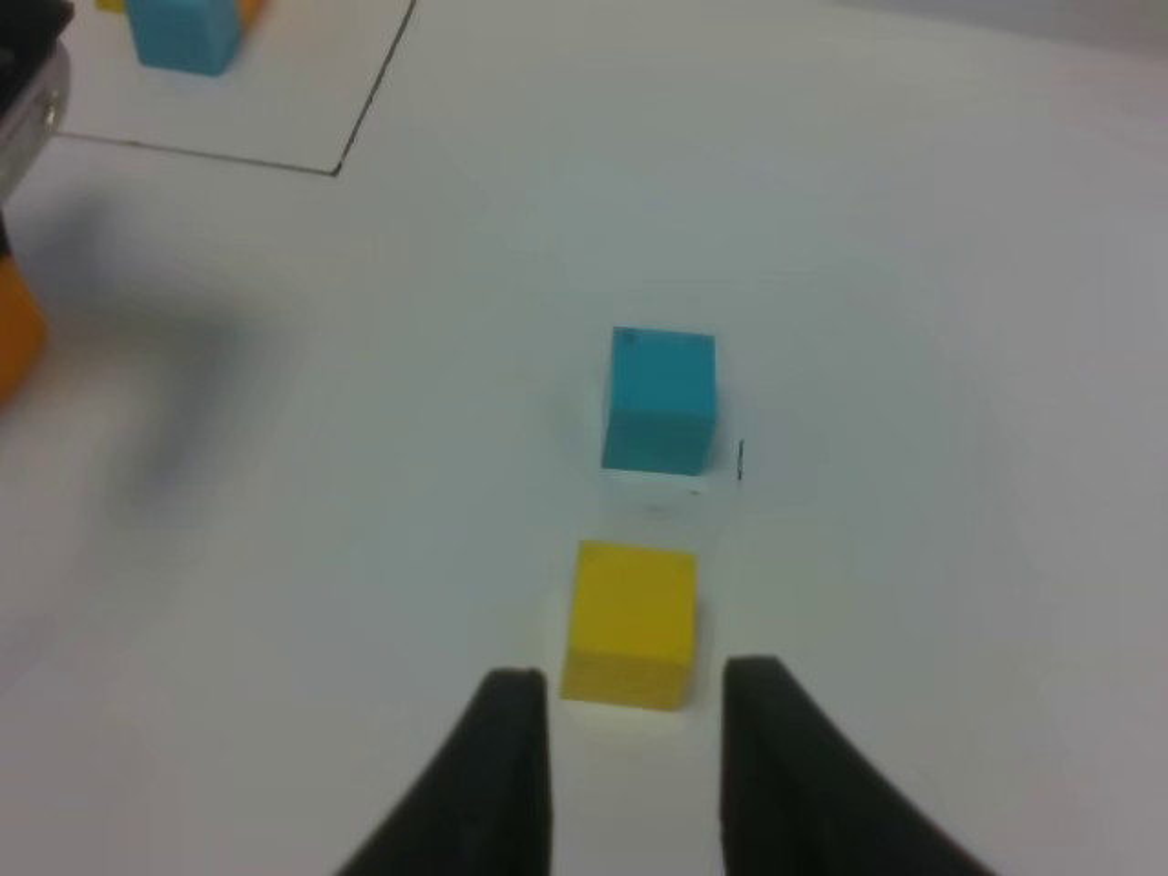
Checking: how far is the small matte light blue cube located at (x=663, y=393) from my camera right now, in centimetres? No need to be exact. 41 centimetres
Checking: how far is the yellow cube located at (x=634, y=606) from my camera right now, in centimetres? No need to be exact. 36 centimetres
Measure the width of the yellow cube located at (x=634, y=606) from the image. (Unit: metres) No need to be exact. 0.04 metres
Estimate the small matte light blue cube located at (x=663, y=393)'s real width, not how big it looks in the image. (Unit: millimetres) 40 millimetres
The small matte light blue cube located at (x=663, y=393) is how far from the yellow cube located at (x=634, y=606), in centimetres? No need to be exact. 9 centimetres
